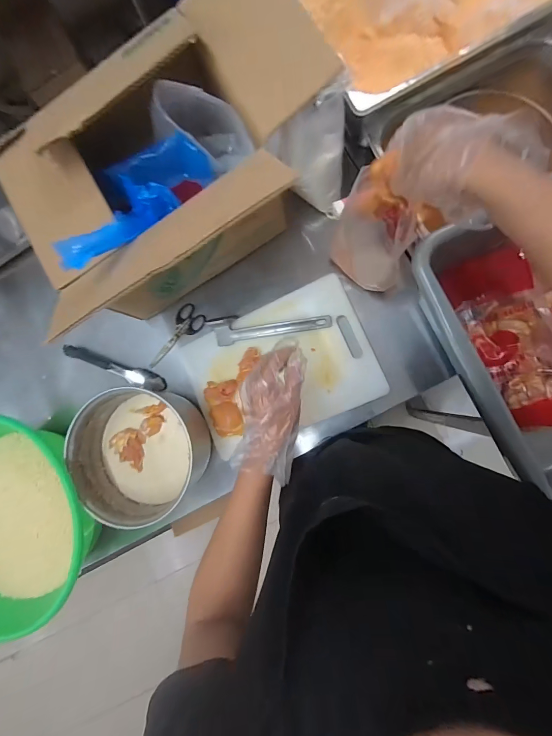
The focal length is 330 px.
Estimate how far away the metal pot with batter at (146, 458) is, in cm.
60.8
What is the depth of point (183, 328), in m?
0.676
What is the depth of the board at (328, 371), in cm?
63.3
